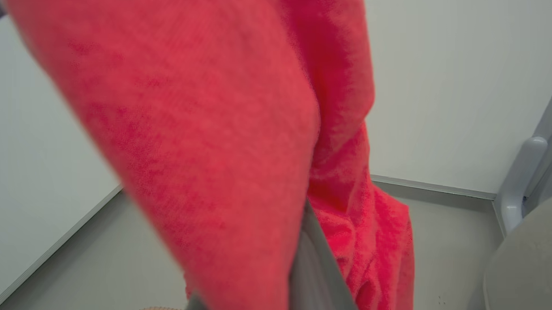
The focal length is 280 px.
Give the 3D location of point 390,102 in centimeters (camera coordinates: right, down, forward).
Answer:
(24.9, -11.5, 61.7)

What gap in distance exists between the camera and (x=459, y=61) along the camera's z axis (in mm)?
532

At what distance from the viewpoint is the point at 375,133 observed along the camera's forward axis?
0.671m

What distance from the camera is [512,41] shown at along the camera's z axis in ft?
1.594

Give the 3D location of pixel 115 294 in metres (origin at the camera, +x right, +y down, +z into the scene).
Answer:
(-0.369, 0.321, 0.599)

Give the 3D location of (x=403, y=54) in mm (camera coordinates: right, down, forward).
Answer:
(249, -198, 556)

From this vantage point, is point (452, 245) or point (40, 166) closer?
point (40, 166)

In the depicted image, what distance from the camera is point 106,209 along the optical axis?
0.835m

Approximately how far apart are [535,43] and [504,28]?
0.060 meters

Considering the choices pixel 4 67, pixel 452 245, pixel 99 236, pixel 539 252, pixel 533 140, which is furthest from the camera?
pixel 99 236

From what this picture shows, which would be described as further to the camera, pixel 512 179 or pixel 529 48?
pixel 512 179

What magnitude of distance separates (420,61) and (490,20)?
0.121 meters

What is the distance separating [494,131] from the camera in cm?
57.8

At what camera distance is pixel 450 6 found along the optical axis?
0.489 m

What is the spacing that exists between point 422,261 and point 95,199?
812 millimetres

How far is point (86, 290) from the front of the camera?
24.01 inches

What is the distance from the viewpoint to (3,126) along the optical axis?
1.580 ft

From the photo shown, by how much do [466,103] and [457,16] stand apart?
17.1 centimetres

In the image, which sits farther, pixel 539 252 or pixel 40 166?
pixel 40 166

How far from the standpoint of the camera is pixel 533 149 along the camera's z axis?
559 mm

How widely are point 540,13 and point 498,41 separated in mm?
67

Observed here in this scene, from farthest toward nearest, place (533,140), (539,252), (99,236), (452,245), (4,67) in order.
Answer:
(99,236), (452,245), (533,140), (4,67), (539,252)

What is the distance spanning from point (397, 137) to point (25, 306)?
95.4 centimetres
